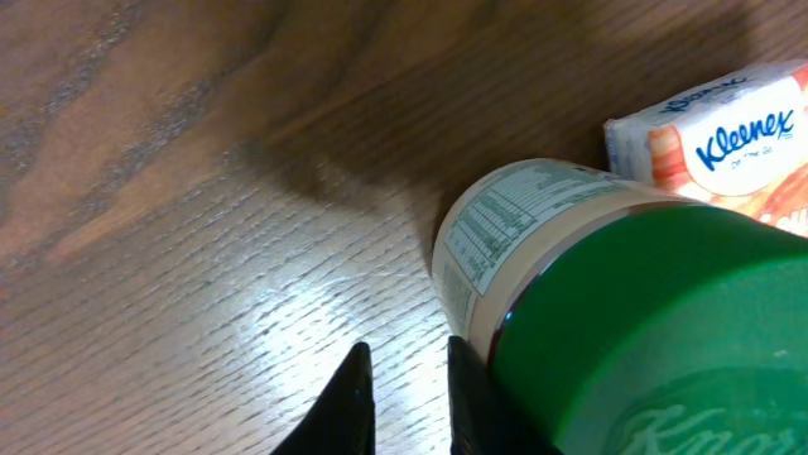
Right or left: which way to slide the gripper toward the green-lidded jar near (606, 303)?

Right.

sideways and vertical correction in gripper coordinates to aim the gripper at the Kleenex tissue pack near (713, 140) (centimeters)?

8.2 cm to the right; 4.7 cm up.

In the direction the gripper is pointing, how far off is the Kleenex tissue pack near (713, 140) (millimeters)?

35 mm.

